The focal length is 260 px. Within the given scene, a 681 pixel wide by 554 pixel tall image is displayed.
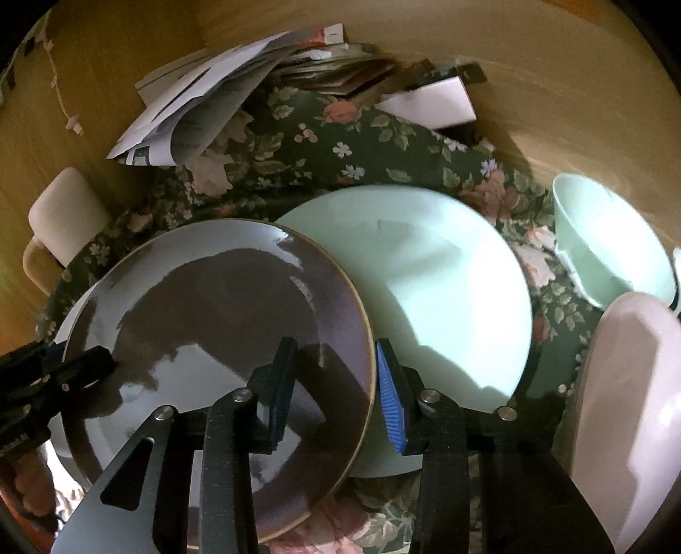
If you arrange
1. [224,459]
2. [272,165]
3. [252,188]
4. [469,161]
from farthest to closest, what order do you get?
1. [252,188]
2. [272,165]
3. [469,161]
4. [224,459]

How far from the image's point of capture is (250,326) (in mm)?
143

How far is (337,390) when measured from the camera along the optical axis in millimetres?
104

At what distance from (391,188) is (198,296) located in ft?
0.508

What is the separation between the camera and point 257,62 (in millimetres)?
122

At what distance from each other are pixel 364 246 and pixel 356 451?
13.0cm

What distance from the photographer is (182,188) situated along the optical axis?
230 mm

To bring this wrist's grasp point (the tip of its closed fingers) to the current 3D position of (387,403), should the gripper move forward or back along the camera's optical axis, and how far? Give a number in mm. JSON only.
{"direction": "back", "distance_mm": 44}

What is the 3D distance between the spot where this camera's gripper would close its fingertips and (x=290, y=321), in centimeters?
3.0

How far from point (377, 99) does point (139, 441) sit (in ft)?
0.753

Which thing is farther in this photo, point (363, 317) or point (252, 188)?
point (252, 188)

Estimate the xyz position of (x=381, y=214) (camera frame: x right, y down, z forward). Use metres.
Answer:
(0.035, -0.049, 0.184)

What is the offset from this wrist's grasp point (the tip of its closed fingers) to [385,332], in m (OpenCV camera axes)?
(0.027, -0.009, 0.012)

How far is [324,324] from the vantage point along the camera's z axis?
127mm

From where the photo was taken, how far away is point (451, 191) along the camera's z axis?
6.52 inches

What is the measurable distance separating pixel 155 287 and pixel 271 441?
155mm

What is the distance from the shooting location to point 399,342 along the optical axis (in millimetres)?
136

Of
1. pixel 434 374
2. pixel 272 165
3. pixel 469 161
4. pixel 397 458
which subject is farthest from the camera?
pixel 272 165

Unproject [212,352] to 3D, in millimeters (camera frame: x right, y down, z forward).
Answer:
(-72, 42, 139)

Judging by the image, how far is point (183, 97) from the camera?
0.393 feet

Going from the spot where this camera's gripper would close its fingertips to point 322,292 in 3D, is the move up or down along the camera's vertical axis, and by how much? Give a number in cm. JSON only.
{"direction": "up", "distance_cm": 3.1}

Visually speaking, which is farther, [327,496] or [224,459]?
[327,496]

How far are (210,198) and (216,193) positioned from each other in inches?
0.51

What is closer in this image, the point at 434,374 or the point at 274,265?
the point at 434,374

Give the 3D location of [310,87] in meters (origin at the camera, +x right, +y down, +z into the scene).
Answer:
(-0.015, -0.127, 0.137)

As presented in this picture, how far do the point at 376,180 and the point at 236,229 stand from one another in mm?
102

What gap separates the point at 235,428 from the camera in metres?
0.061
